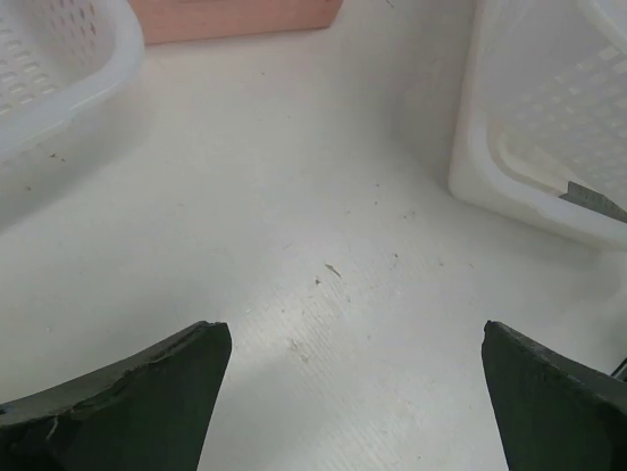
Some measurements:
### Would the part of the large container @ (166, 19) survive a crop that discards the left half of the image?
no

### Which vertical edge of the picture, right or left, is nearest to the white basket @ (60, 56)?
left

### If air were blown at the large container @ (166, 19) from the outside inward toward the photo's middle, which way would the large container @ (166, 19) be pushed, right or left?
right

